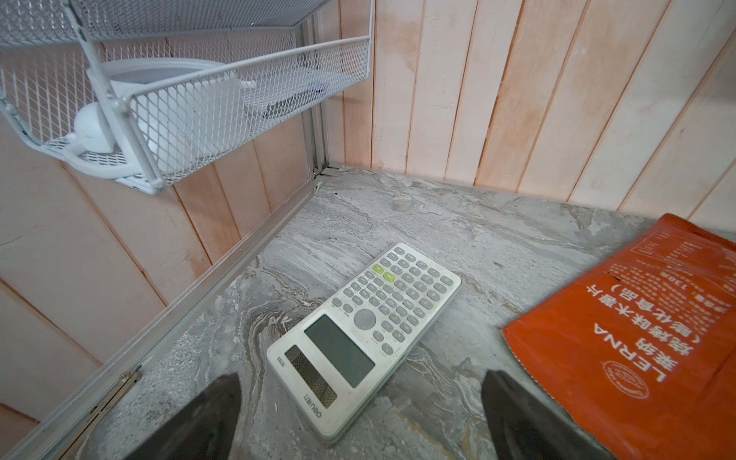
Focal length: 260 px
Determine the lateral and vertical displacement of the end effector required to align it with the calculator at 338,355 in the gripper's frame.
Shift 17 mm to the left and 69 mm down.
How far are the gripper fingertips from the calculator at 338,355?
The calculator at 338,355 is 98 mm away.
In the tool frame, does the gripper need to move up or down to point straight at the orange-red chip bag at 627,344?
The gripper should go down.
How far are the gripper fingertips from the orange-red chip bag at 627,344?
The orange-red chip bag at 627,344 is 232 mm away.
